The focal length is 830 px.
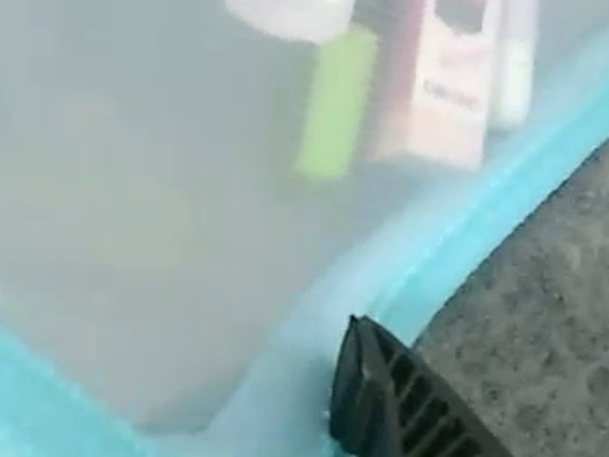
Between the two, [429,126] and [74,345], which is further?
[429,126]

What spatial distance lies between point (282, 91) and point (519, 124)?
43 mm

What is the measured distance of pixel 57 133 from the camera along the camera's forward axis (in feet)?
0.444

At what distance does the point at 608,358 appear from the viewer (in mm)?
165

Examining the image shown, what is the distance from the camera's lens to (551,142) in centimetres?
14.8

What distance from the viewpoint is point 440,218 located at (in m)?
0.144

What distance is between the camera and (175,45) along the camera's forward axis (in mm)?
144

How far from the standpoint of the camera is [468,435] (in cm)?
10.6

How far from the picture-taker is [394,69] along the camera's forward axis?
0.153m

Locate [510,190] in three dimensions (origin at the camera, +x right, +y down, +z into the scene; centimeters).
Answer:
(3.7, -0.7, 14.6)

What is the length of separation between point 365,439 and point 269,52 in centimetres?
7.1

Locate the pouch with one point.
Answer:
(131, 190)

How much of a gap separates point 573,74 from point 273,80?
0.181 feet

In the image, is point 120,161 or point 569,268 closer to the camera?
point 120,161

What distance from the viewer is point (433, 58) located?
155 millimetres

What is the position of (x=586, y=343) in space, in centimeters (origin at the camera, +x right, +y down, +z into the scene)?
(5.7, 2.3, 16.5)

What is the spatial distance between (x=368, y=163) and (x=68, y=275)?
2.14 inches
